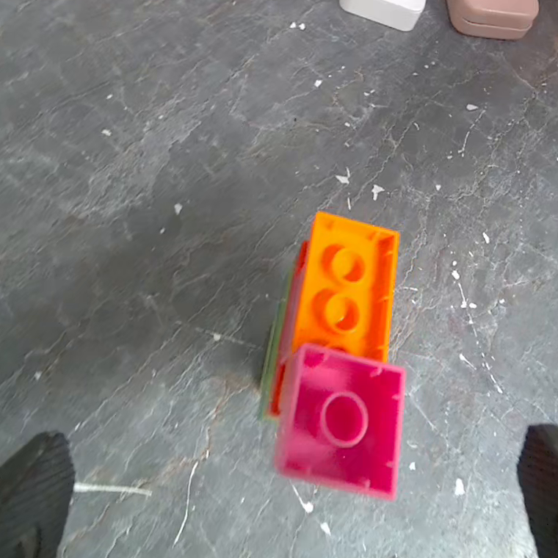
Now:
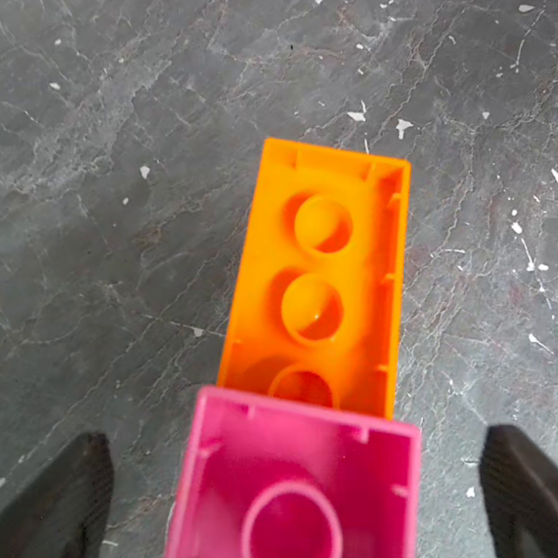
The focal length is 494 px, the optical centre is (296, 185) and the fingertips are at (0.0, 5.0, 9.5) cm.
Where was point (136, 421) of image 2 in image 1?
[167, 402]
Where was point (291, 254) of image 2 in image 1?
[327, 281]
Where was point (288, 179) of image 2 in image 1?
[325, 236]
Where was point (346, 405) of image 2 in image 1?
[367, 357]
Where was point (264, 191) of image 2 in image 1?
[312, 243]
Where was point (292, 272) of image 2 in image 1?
[328, 291]
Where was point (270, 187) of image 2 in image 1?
[315, 241]
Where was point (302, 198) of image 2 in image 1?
[335, 248]
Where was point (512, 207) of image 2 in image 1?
[453, 259]
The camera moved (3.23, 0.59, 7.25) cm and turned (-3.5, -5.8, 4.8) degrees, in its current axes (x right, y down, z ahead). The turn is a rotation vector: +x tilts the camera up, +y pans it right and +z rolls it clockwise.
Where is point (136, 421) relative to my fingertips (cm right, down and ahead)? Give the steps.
Match in image 1: (167, 402)
Lens distortion: small
Corrected for the turn = (167, 402) rotated by (3.5, 5.8, -4.8) degrees = (238, 371)
Parallax in x = 238 - 136 = 102 px
Pixels from centre = 238 - 296 = -58 px
Depth = (focal length × move right - pixels from centre × move ahead) / parallax = (494 × 3.23 - (-58) × 7.25) / 102 = (1595.62 - (-420.5)) / 102 = 2016.12 / 102 = 19.8 cm
Right of the camera ≈ -6.4 cm
Down from the camera ≈ 8.9 cm
Offset = (right, down, depth) - fingertips = (-6.4, 8.9, 19.8) - (0.0, 5.0, 9.5) = (-6.4, 3.9, 10.3) cm
Is that point where the fingertips would close? no
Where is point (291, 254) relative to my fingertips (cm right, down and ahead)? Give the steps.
Match in image 1: (327, 281)
Lens distortion: small
Corrected for the turn = (327, 281) rotated by (3.5, 5.8, -4.8) degrees = (384, 246)
Parallax in x = 384 - 291 = 93 px
Pixels from centre = 384 - 296 = 88 px
Depth = (focal length × move right - pixels from centre × move ahead) / parallax = (494 × 3.23 - 88 × 7.25) / 93 = (1595.62 - 638) / 93 = 957.62 / 93 = 10.3 cm
Right of the camera = (x - centre x) × depth / focal length = (291 - 296) × 10.3 / 494 = -0.1 cm
Down from the camera = (y - centre y) × depth / focal length = (254 - 185) × 10.3 / 494 = 1.4 cm
Offset = (right, down, depth) - fingertips = (-0.1, 1.4, 10.3) - (0.0, 5.0, 9.5) = (-0.1, -3.6, 0.8) cm
Is that point where the fingertips would close? no
